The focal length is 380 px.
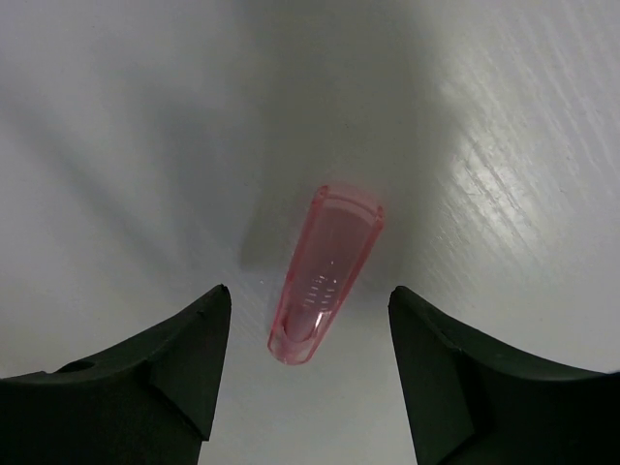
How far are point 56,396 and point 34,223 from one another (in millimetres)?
155

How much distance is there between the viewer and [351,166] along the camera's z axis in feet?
0.449

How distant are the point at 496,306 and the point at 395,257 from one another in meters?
0.046

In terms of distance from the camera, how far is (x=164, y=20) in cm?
12.5

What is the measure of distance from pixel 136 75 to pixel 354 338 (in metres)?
0.136

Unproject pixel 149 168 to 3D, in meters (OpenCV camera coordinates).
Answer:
(-0.066, -0.027, 0.149)

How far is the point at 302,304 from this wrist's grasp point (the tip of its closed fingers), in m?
0.009

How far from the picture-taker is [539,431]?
2.19 inches

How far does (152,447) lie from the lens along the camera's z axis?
7.6cm

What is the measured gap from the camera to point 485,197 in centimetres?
13.4

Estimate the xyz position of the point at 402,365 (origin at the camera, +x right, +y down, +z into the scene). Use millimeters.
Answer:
(29, 43, 129)

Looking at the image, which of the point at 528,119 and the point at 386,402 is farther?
the point at 386,402

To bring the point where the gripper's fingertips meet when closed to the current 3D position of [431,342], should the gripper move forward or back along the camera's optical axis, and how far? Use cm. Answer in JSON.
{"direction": "back", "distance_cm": 5.2}

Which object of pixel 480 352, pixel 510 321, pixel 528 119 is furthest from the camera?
pixel 510 321

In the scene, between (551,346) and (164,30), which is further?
(551,346)

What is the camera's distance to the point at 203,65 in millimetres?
130

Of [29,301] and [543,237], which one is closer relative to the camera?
[543,237]

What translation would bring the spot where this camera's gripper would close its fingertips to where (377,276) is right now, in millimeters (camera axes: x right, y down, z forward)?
(27, -6, 6)

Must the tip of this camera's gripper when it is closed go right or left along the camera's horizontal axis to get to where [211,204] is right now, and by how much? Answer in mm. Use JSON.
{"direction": "left", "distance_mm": 39}

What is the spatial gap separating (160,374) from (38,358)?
0.181m

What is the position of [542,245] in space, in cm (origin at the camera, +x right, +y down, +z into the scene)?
(8.3, 0.3, 13.9)

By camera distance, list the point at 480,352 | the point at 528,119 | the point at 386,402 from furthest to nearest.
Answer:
the point at 386,402 → the point at 528,119 → the point at 480,352

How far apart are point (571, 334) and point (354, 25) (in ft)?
0.473

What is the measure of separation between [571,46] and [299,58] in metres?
0.082

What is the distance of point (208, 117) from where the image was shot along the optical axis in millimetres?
137

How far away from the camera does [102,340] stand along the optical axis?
19.5cm

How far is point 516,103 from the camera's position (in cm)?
12.0
